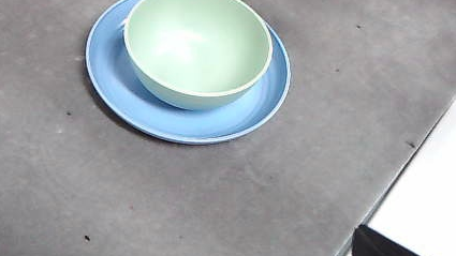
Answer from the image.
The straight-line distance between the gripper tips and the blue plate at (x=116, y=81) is 35.8 centimeters.
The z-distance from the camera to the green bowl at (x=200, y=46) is 50.6 centimeters.
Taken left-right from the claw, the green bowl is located 2.5 centimeters to the right.
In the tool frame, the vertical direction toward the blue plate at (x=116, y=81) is down.
